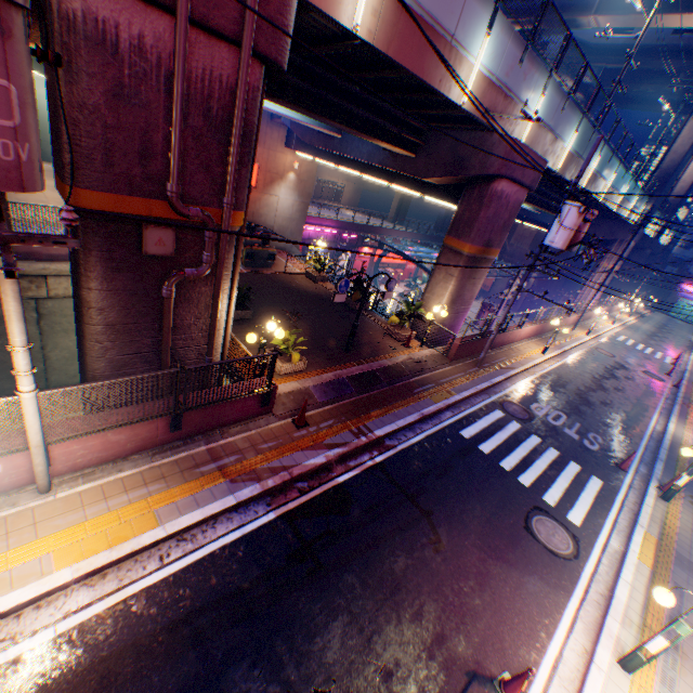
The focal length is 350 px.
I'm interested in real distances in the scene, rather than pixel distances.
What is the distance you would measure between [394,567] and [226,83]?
10035 mm

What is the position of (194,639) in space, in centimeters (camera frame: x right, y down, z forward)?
(-236, 454, 537)

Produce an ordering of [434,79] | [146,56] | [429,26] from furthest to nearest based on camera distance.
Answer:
[434,79], [429,26], [146,56]

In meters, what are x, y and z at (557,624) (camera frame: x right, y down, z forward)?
(4.36, 5.75, 7.17)

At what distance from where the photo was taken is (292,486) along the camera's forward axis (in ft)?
27.1

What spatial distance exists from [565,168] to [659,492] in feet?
53.9

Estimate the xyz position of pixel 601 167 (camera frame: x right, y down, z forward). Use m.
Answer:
(16.33, -11.48, 22.19)

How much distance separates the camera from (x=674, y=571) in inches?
356

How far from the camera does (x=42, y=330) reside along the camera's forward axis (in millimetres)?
14422

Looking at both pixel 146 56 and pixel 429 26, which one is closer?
pixel 146 56

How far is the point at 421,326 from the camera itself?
17781 millimetres

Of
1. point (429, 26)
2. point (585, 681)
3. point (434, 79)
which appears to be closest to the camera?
point (585, 681)

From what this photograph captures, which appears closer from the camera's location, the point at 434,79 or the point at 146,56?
the point at 146,56

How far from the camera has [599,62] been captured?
1454 inches

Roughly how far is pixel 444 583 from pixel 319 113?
14.3 meters

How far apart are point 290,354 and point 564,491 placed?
9.83 m

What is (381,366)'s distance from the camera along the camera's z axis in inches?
539

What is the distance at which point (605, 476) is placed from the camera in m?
12.2

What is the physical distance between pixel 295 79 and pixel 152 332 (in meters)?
8.85

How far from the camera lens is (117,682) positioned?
4.75m

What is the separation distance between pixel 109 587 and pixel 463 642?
625 cm

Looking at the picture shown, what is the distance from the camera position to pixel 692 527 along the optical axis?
35.2 ft
